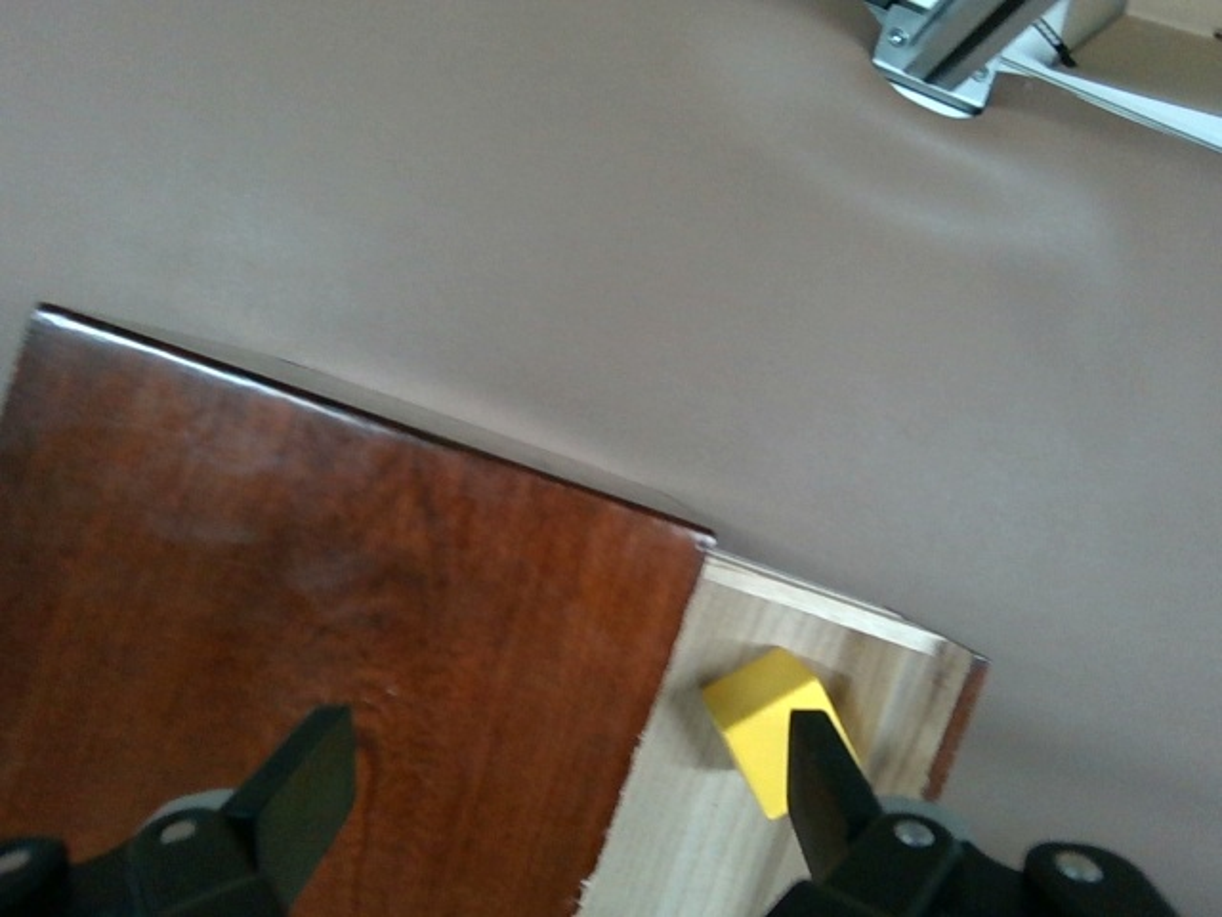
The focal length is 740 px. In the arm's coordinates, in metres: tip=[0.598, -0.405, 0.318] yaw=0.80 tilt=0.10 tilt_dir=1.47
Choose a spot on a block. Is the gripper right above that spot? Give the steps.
Block: pixel (753, 702)
Where the gripper would land: (566, 624)
Gap right in the picture ≈ 0.084 m
Gap up in the picture ≈ -0.051 m
Picture right, in the arm's axes = (cos(yaw), sin(yaw)) = (cos(0.80), sin(0.80)) = (0.697, 0.717)
Picture up, in the arm's axes = (-sin(yaw), cos(yaw)) = (-0.717, 0.697)
Move = gap right * picture right + gap up * picture up = 0.084 * (0.697, 0.717) + (-0.051) * (-0.717, 0.697) = (0.095, 0.025) m
New position = tip + move = (0.598, -0.405) + (0.095, 0.025) = (0.693, -0.380) m
Length of the move = sqrt(0.095^2 + 0.025^2) = 0.098 m
Lined up (within 0.02 m)? 0.098 >= 0.02, so no
